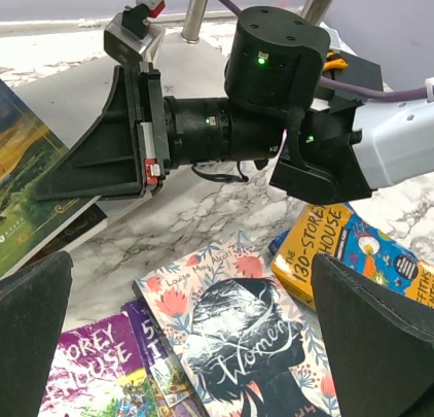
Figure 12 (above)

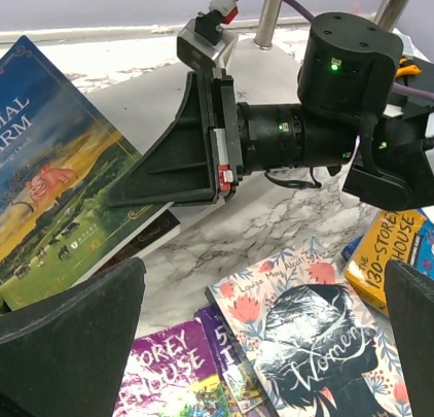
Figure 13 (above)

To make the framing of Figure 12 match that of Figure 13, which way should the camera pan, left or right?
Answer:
left
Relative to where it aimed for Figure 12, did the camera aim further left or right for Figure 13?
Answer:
left
